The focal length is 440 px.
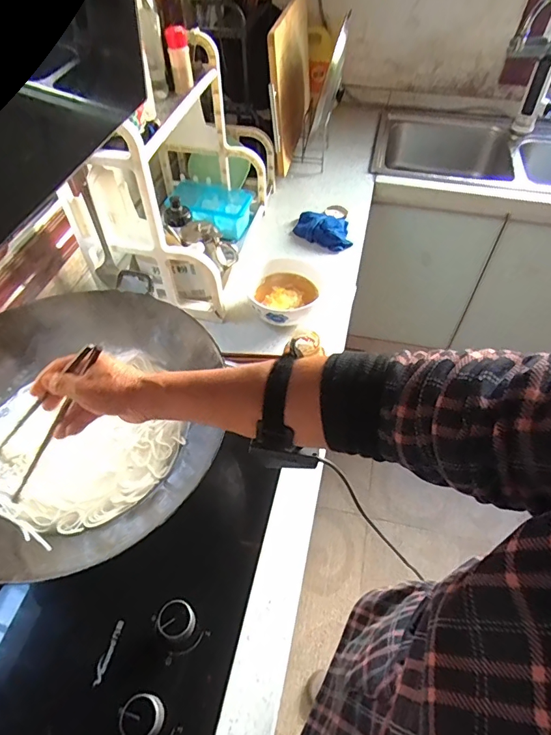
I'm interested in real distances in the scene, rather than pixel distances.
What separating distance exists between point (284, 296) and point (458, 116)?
3.422 feet

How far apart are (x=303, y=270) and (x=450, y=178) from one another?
603 millimetres

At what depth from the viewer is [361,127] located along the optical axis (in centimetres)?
134.6

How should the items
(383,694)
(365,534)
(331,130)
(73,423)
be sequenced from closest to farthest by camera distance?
(383,694), (73,423), (331,130), (365,534)

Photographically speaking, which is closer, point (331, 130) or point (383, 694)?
point (383, 694)

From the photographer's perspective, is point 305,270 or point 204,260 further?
point 305,270

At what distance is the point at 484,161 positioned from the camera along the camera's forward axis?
1459 millimetres

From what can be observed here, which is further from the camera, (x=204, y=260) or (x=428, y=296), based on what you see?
(x=428, y=296)

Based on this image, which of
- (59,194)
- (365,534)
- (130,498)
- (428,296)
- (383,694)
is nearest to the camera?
(383,694)

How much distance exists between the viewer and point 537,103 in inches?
50.83

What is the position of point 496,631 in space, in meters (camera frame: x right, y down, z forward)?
(0.112, 0.133, 0.223)

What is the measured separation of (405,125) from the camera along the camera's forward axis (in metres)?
1.444

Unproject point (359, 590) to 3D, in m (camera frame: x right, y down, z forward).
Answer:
(0.249, 0.663, 1.318)

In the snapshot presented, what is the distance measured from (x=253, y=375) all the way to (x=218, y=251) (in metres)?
0.578

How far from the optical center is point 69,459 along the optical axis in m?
0.567

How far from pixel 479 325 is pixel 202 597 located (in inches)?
52.43

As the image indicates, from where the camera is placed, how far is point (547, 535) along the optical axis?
0.675 ft

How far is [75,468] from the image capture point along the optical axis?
0.561 metres

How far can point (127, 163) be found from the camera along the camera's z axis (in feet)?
2.147

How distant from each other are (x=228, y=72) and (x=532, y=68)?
32.47 inches

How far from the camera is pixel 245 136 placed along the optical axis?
1057 millimetres

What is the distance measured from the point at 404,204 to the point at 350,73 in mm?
609

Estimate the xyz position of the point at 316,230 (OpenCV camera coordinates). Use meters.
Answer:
(0.094, -0.318, 1.027)
